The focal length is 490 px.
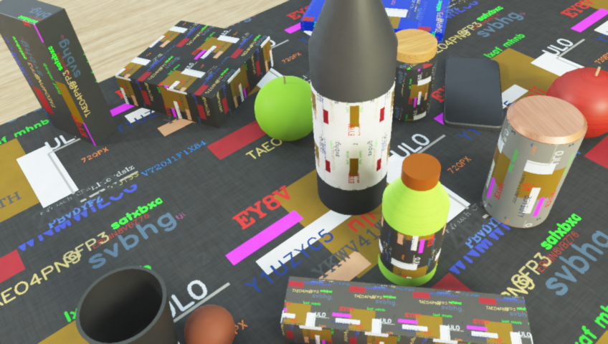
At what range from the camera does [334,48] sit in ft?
1.261

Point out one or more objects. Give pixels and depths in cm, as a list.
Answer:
- can (532, 159): 42.4 cm
- box (399, 314): 39.7 cm
- jar (414, 74): 56.2 cm
- phone (472, 94): 63.6 cm

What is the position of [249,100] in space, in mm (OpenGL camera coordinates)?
(-76, 99, -672)

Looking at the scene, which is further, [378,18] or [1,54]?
[1,54]

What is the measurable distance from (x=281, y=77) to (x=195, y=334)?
313 millimetres

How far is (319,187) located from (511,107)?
8.08 inches

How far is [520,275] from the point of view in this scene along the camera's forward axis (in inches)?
17.90

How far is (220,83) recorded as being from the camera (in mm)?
619

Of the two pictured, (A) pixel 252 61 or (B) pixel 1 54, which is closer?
(A) pixel 252 61

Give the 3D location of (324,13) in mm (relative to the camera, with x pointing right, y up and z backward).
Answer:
(16, 126, -385)

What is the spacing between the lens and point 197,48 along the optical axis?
0.683m

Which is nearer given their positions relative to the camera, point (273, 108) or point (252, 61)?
point (273, 108)

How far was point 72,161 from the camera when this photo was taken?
0.608m

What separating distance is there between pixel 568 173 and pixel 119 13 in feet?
7.664

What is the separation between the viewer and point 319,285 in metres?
0.421

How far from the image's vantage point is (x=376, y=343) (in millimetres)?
402

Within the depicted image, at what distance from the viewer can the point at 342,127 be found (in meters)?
0.433

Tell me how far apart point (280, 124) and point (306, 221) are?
121 millimetres
